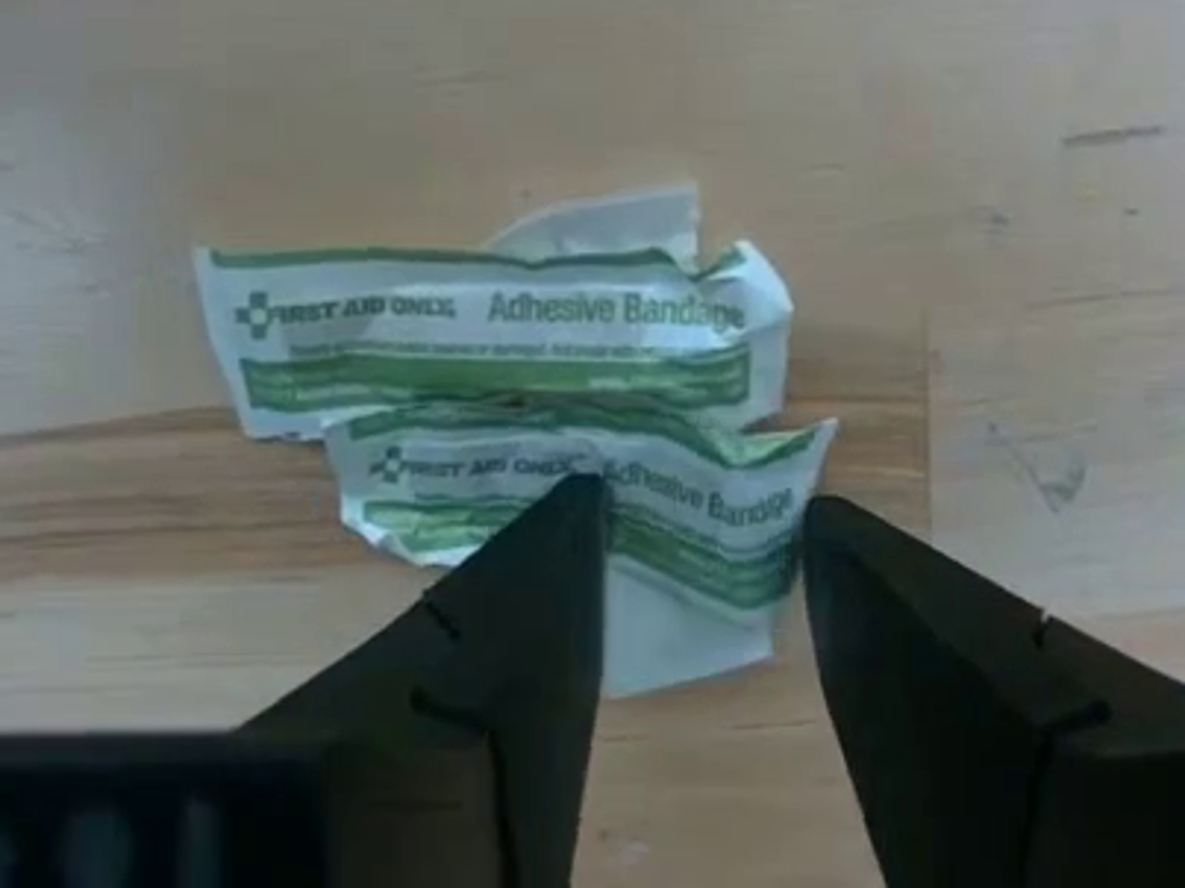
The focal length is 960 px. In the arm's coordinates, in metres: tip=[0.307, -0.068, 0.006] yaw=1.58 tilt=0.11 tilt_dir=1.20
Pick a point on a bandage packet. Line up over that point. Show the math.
Bandage packet: pixel (677, 516)
Going straight down, the gripper lands at: (699, 533)
Gap right in the image: about -0.003 m
Gap up in the image: about 0.003 m
Image right, in the arm's axes = (cos(yaw), sin(yaw)) = (cos(1.58), sin(1.58)) = (-0.009, 1.000)
Image up, in the arm's axes = (-sin(yaw), cos(yaw)) = (-1.000, -0.009)
Move = gap right * image right + gap up * image up = -0.003 * (-0.009, 1.000) + 0.003 * (-1.000, -0.009) = (-0.003, -0.003) m
Target = tip + move = (0.307, -0.068) + (-0.003, -0.003) = (0.304, -0.071) m
Distance to move = sqrt((-0.003)^2 + (-0.003)^2) = 0.004 m
Lined up before moving (within 0.02 m)? 0.004 < 0.02, so yes
